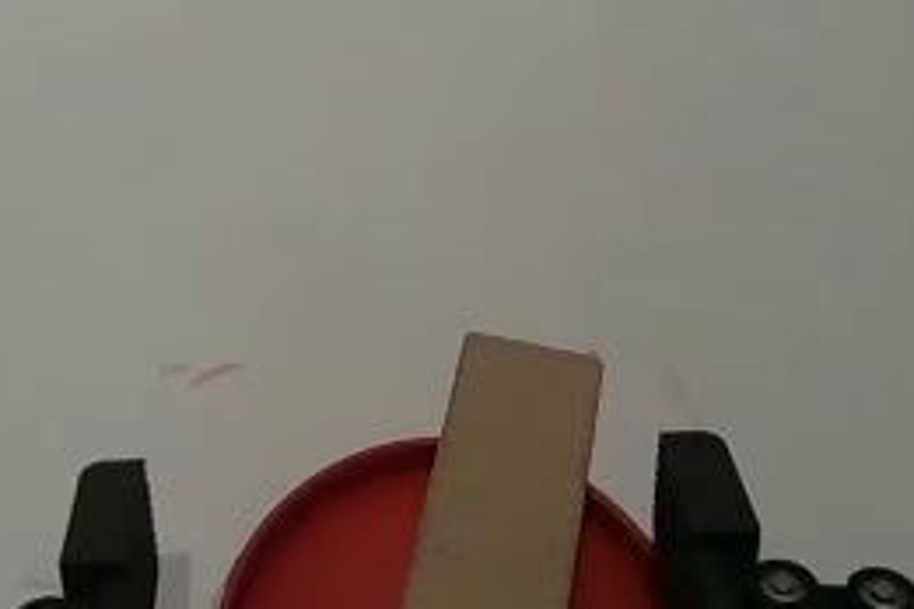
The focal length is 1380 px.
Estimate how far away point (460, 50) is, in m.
0.27
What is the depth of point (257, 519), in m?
0.20
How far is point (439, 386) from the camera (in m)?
0.22
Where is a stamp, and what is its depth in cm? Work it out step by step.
Pixel: (495, 565)
Edges: (413, 546), (572, 575)
Size in pixels = sqrt((572 - 413)^2 + (575 - 546)^2) = 162 px
Actual size ≈ 1.9 cm
Distance from the camera = focal length * actual size / size in pixels = 1380 * 1.9 / 162 = 16.2 cm
